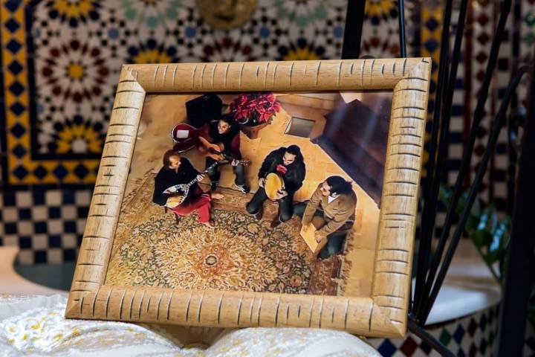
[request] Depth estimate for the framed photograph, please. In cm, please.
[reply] ~90.3 cm
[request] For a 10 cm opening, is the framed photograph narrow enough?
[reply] Nope
